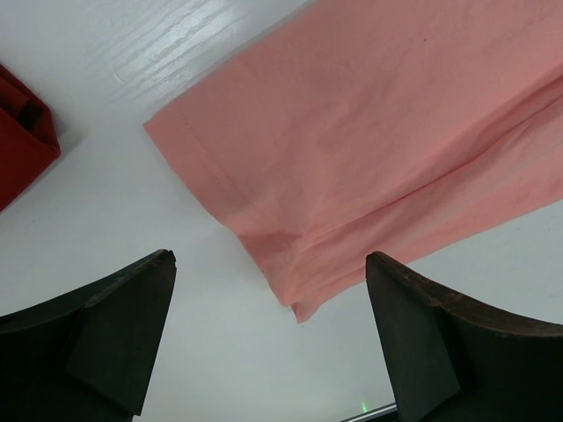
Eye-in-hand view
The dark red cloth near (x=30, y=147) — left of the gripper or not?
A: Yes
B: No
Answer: A
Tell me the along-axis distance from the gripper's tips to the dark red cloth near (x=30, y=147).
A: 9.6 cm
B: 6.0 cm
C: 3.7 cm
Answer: B
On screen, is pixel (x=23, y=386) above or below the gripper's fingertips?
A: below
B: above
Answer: A
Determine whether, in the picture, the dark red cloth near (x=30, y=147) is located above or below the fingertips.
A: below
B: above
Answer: B
